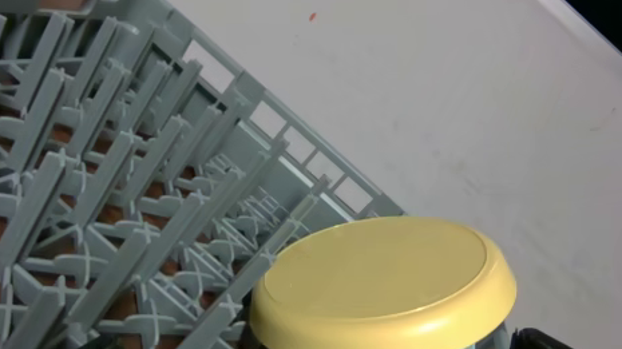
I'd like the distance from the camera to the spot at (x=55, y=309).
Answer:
15.1 cm.
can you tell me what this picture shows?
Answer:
it's a close-up of a plastic rack with rows of upright prongs, with a smooth rounded dish-like object in front and a pale surface behind.
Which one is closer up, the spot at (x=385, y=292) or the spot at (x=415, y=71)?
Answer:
The spot at (x=385, y=292).
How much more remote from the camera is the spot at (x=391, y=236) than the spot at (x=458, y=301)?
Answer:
10.2 cm.
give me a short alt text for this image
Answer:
upside-down dish by a dish rack
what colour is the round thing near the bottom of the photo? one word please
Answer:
yellow
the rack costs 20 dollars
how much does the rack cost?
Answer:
the rack costs 20 dollars.
